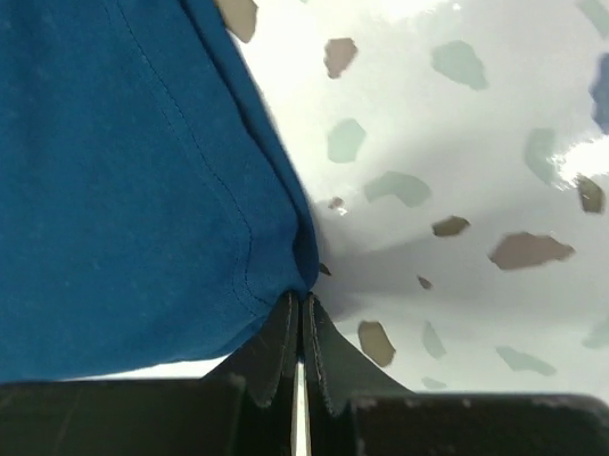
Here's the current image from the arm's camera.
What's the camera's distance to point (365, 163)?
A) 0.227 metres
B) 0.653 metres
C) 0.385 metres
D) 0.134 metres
D
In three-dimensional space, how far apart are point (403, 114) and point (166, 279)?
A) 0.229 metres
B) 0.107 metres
B
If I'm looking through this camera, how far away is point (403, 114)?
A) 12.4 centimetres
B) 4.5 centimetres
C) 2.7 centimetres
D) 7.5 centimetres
A
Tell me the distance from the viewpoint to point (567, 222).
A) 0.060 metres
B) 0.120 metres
B
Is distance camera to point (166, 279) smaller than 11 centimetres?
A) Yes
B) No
B
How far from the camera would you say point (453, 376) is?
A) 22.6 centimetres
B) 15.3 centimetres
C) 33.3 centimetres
B
